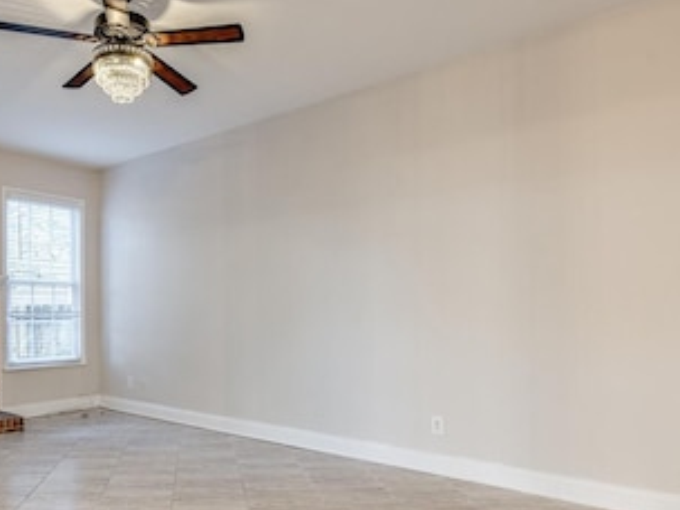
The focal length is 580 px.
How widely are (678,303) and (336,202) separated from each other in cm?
232

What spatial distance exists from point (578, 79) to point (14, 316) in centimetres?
533

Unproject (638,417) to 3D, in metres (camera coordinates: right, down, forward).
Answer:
(1.63, 0.95, 3.65)

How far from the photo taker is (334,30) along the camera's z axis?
3707 millimetres

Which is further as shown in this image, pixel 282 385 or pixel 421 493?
pixel 282 385

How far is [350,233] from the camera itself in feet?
15.6

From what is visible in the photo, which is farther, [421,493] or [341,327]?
[341,327]

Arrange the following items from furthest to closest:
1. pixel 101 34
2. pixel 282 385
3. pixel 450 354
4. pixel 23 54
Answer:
pixel 282 385
pixel 450 354
pixel 23 54
pixel 101 34

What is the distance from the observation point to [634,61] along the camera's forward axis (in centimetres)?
381

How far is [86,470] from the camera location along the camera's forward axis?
3.81 metres

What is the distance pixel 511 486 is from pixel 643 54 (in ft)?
8.67

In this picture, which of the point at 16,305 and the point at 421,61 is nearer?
the point at 421,61

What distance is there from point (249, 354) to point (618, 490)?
2.92 m

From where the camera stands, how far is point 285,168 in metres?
5.14

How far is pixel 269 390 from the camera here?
16.7ft

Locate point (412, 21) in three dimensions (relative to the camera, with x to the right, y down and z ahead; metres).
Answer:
(0.36, -1.33, 3.71)

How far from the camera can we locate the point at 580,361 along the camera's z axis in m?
3.82

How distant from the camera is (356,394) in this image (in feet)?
15.1

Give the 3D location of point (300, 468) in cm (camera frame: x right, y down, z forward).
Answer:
(-31, 159, 419)

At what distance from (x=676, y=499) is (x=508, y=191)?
6.55ft

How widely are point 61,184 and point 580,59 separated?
4997mm

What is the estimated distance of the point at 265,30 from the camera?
11.8ft

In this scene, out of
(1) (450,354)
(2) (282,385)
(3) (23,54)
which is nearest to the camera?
(3) (23,54)
